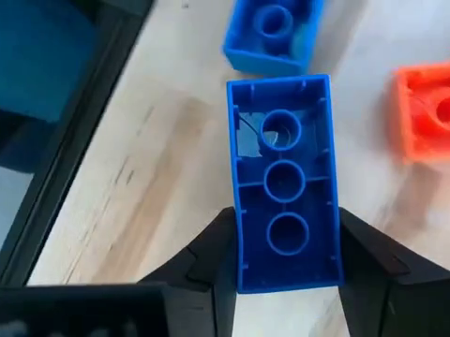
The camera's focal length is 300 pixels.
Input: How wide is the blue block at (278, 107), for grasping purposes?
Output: 3.0 cm.
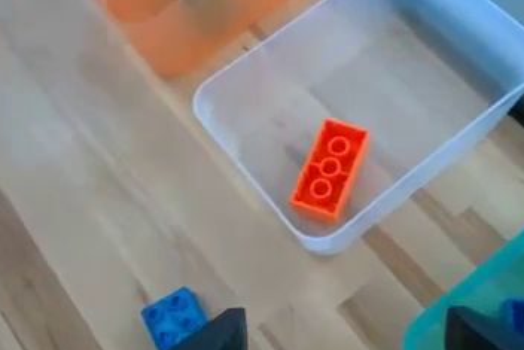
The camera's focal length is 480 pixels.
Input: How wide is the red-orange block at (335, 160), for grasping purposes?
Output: 3.4 cm.
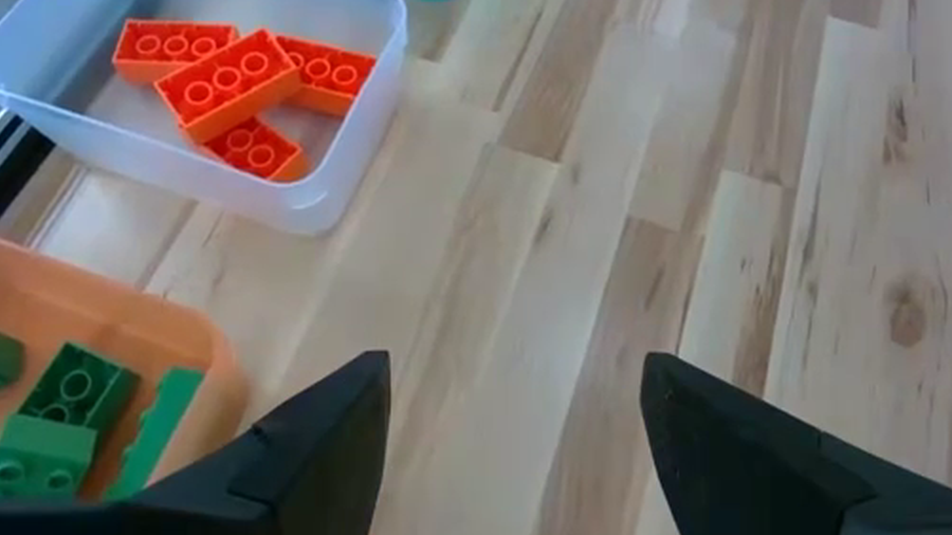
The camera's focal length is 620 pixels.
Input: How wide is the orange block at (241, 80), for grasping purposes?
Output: 3.9 cm.
